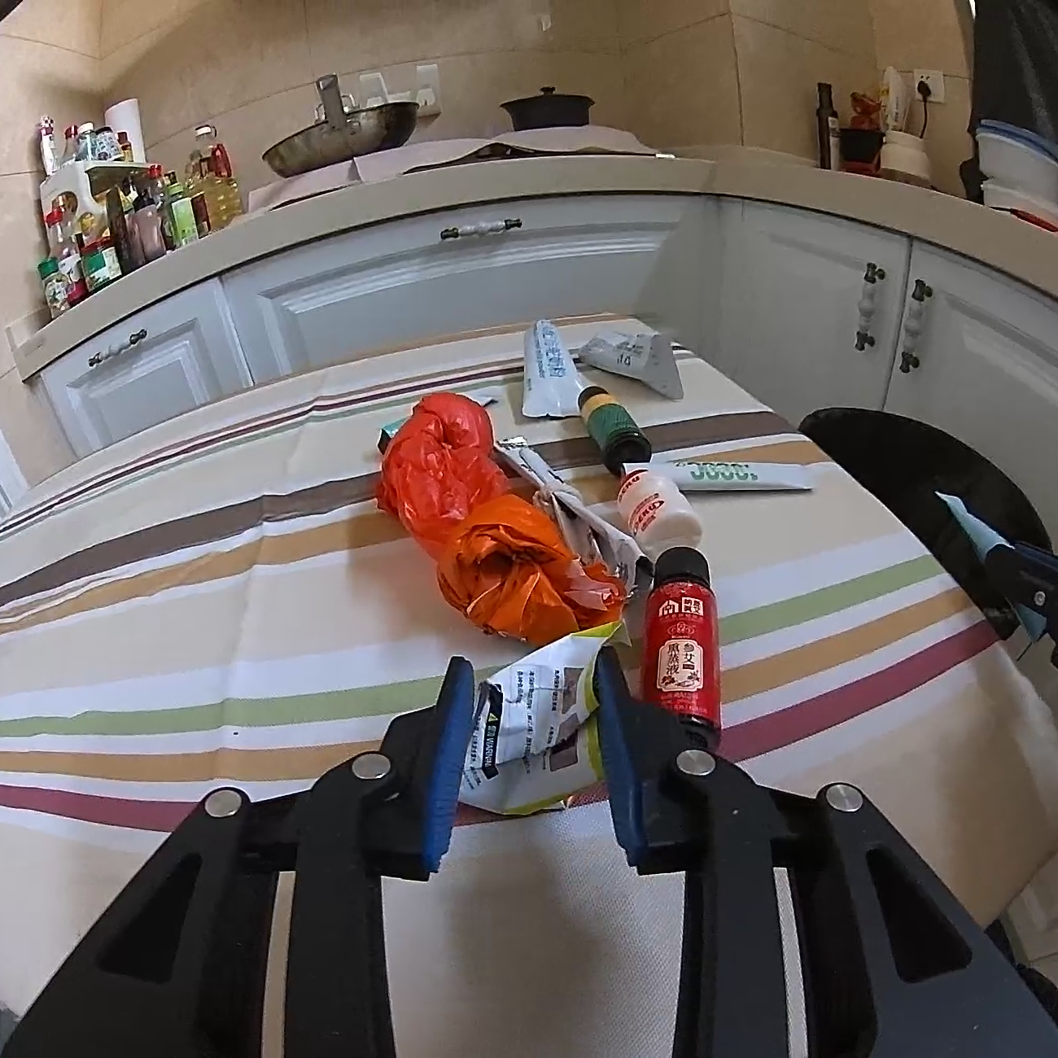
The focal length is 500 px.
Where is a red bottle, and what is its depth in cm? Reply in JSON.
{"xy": [679, 655], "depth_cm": 13.0}
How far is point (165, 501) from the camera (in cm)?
27.6
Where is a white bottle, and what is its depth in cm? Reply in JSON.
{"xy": [657, 512], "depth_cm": 17.6}
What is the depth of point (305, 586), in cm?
19.9
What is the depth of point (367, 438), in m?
0.296
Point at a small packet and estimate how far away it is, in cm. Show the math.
Position in the image: (553, 383)
Endpoints: (525, 368), (576, 370)
Apparent span = √((576 − 525)² + (370 − 368)²) = 51 px
Physical span ≈ 3.3 cm
Depth = focal length × physical span / apparent span = 500 × 3.3 / 51 = 32.4 cm
